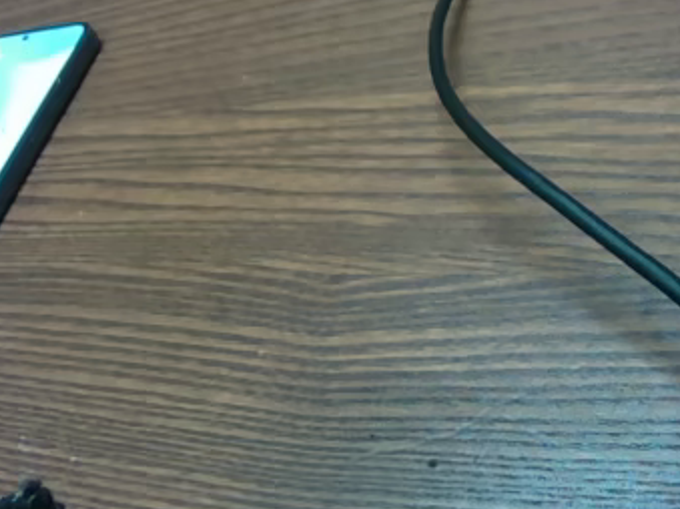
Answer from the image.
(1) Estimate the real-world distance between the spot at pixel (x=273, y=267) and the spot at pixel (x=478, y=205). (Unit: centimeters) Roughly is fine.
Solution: roughly 6 centimeters
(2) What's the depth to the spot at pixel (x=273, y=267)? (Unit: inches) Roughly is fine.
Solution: roughly 8 inches
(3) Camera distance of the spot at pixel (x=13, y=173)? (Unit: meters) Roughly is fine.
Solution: roughly 0.26 meters
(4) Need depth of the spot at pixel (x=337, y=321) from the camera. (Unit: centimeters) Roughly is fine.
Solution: roughly 18 centimeters
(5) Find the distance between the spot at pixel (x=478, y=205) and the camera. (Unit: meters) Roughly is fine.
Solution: roughly 0.19 meters
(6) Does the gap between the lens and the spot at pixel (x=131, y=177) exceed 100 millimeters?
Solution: yes
